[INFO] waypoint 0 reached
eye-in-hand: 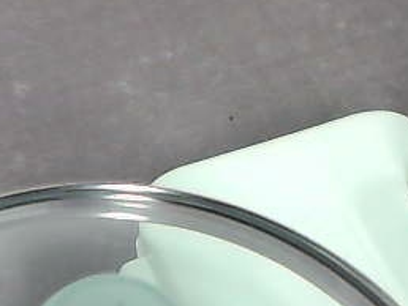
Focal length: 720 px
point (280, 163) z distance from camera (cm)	40.1
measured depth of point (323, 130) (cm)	41.6
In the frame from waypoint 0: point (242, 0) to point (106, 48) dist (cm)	12.2
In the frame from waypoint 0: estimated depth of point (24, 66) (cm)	56.8
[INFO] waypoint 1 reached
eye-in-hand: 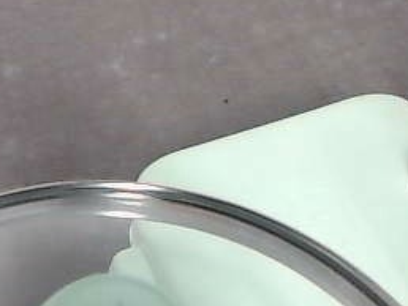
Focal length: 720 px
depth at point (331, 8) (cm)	58.2
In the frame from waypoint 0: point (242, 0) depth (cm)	61.4
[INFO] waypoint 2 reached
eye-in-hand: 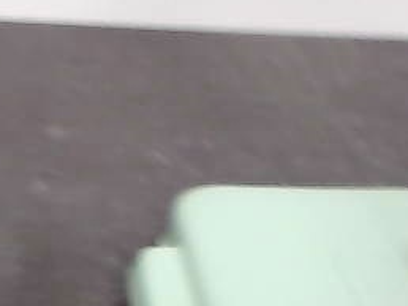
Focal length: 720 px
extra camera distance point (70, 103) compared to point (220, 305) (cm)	28.2
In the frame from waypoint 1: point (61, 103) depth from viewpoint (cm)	52.5
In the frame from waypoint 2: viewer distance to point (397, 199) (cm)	40.4
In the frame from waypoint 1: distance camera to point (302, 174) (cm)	38.3
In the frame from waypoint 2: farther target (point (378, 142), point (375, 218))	point (378, 142)
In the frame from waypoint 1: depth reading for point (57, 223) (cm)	18.9
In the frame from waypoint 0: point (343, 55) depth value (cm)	57.4
